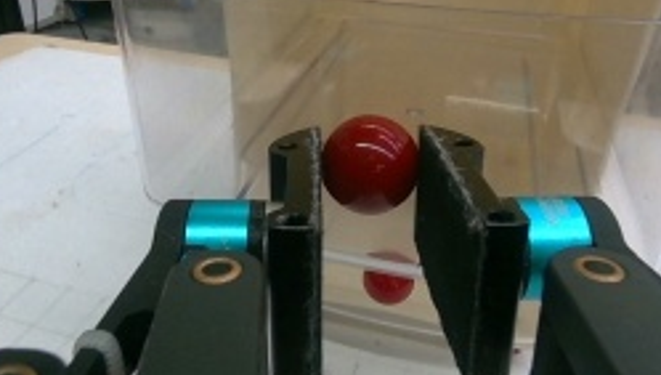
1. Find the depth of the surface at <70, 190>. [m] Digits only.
0.335
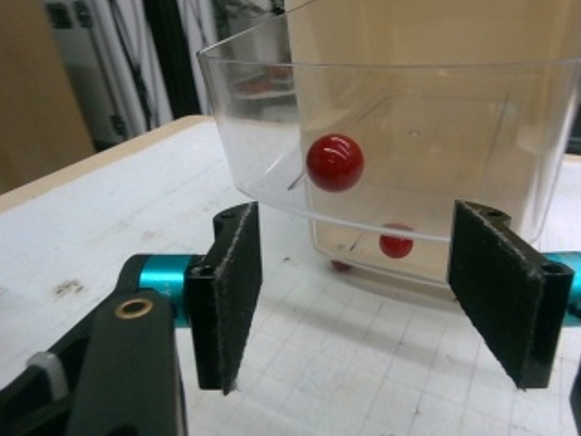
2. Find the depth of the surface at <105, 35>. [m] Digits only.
1.897
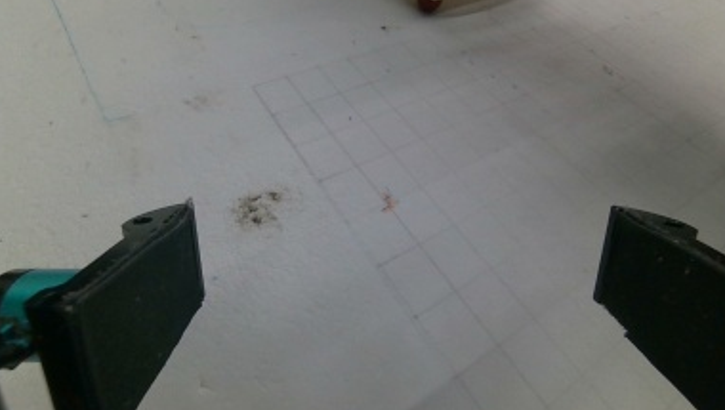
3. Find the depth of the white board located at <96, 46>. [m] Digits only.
0.223
